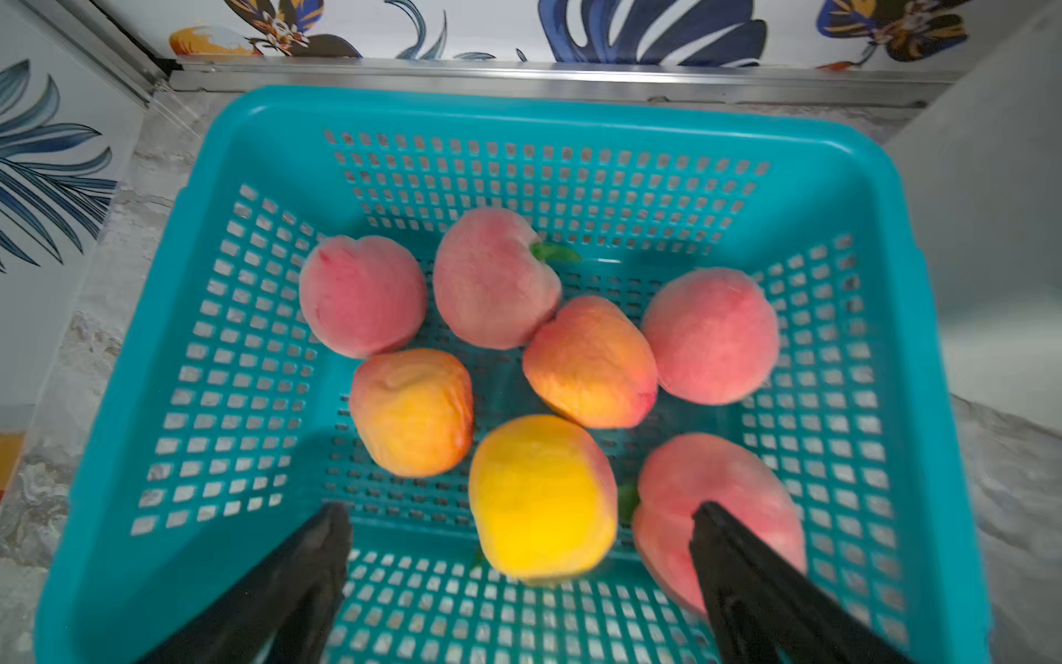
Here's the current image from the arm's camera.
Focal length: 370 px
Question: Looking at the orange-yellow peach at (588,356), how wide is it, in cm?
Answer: 6.9 cm.

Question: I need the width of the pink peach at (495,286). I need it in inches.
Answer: 2.4 in.

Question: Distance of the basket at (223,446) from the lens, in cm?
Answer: 20.5 cm.

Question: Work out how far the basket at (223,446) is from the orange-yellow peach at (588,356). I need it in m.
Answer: 0.206 m.

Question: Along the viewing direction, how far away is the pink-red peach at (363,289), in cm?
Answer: 21.1 cm.

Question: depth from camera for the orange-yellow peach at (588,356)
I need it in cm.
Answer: 19.4 cm.

